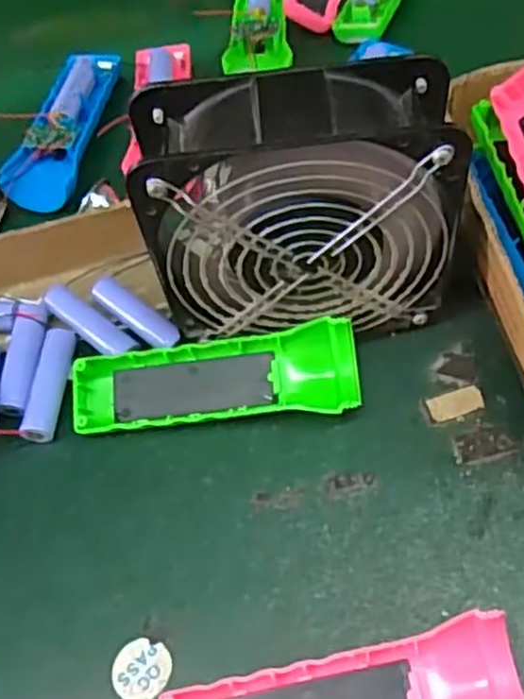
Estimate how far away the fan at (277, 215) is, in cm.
36.7
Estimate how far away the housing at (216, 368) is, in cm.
39.8
